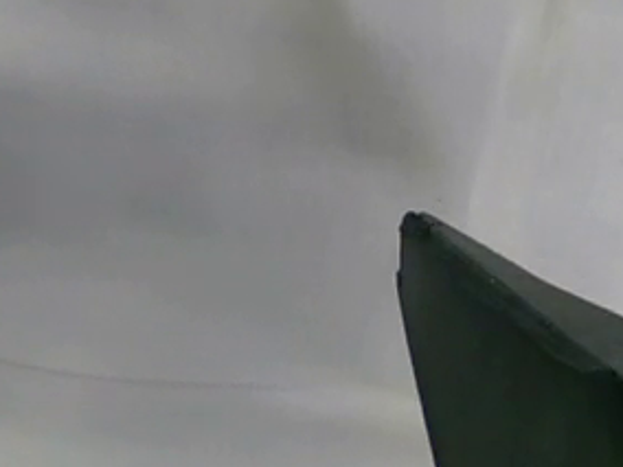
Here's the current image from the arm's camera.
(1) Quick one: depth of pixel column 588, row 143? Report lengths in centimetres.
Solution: about 26.5 centimetres
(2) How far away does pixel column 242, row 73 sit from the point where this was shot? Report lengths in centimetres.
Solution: about 20.8 centimetres
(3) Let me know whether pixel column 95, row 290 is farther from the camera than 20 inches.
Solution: no
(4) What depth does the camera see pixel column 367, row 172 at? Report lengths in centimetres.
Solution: about 23.5 centimetres
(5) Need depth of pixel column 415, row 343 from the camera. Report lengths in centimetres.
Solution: about 14.5 centimetres
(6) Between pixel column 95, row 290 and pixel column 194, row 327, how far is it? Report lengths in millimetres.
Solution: about 30 millimetres
